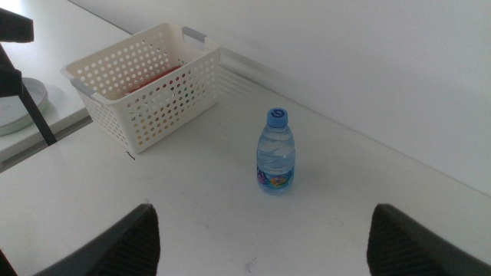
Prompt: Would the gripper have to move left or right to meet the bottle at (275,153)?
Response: right

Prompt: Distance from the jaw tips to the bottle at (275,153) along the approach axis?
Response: 0.386 meters

